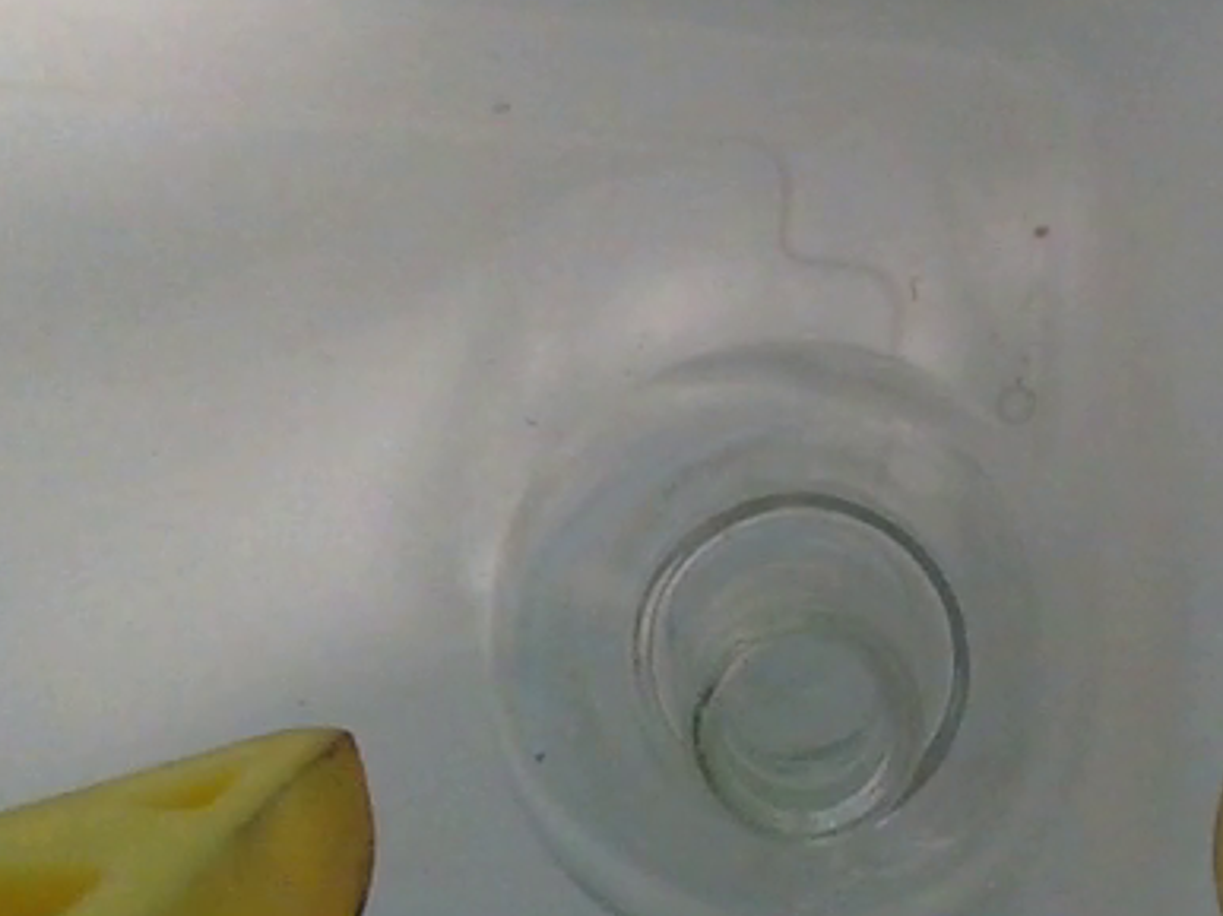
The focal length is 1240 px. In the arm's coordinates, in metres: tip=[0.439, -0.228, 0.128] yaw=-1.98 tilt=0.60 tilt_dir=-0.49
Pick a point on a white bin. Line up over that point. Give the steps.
White bin: at (346, 36)
Where the gripper would land: (754, 648)
Error right in the picture ≈ -0.070 m
Error up in the picture ≈ 0.101 m
Picture right, in the arm's axes = (cos(yaw), sin(yaw)) = (cos(-1.98), sin(-1.98)) = (-0.398, -0.917)
Picture up, in the arm's axes = (-sin(yaw), cos(yaw)) = (0.917, -0.398)
Move = error right * picture right + error up * picture up = -0.070 * (-0.398, -0.917) + 0.101 * (0.917, -0.398) = (0.120, 0.024) m
Target = tip + move = (0.439, -0.228) + (0.120, 0.024) = (0.559, -0.204) m
Length of the move = sqrt(0.120^2 + 0.024^2) = 0.122 m
Already lined up (within 0.02 m)? 0.122 >= 0.02, so no
